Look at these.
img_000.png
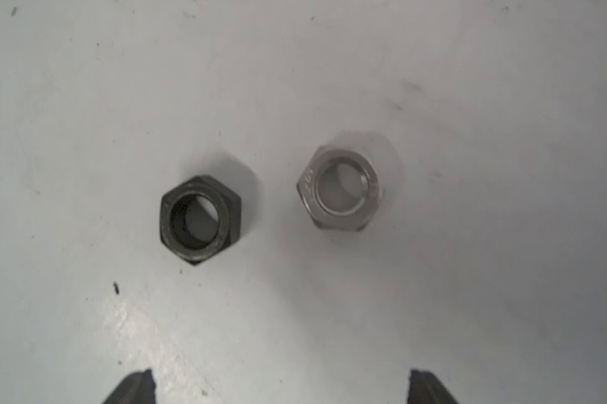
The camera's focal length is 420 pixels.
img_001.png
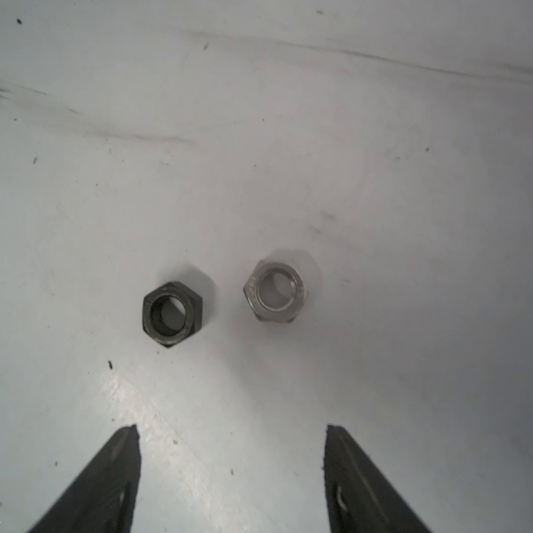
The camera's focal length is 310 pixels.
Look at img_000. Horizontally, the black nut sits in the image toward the left.
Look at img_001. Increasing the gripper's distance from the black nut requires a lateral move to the right.
